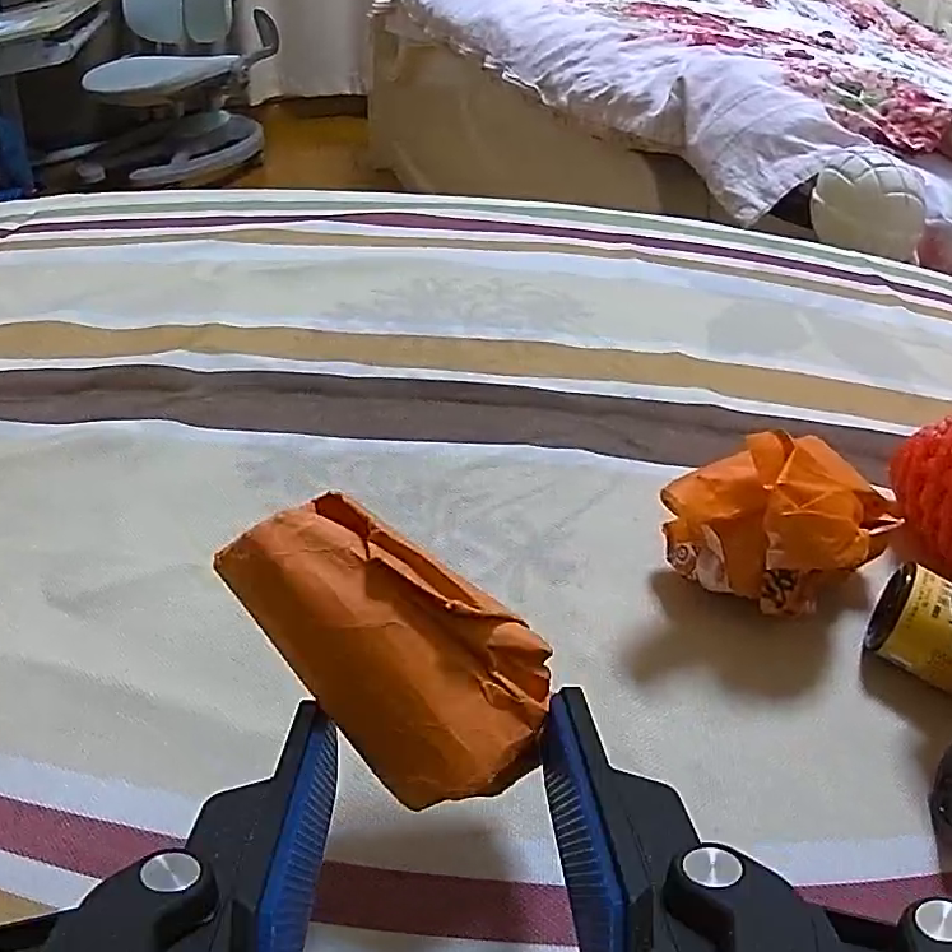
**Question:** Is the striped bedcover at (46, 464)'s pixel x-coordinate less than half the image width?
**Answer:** Yes

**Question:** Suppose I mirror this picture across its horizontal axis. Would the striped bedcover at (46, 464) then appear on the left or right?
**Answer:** Left

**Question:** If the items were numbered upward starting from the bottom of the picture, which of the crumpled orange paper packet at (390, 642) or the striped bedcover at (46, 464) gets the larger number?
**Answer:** The striped bedcover

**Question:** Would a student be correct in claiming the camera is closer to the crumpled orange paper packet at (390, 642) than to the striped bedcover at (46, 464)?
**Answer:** Yes

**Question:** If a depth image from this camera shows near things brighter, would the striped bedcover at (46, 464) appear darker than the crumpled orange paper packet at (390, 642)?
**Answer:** Yes

